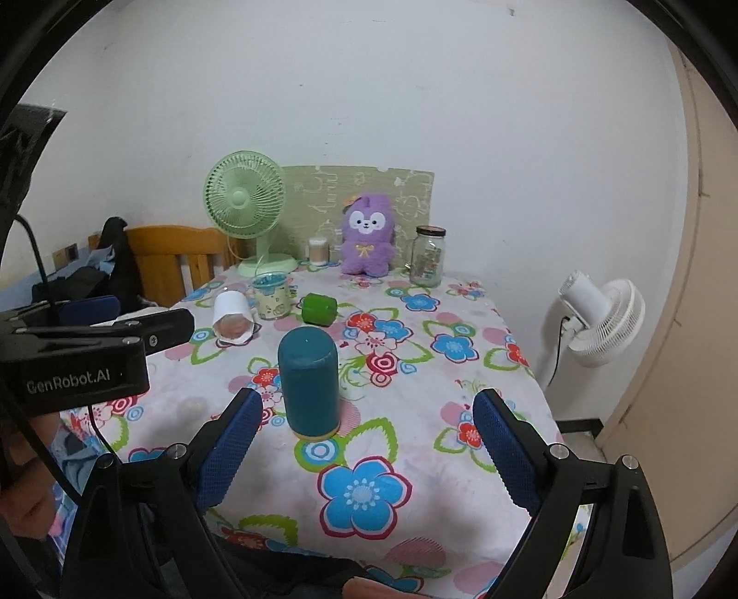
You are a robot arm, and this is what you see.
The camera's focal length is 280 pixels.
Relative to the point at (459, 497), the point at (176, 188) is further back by 55 cm.
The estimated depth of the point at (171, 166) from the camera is 73 cm.
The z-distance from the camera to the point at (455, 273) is 80 cm.
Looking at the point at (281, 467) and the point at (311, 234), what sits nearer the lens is the point at (281, 467).
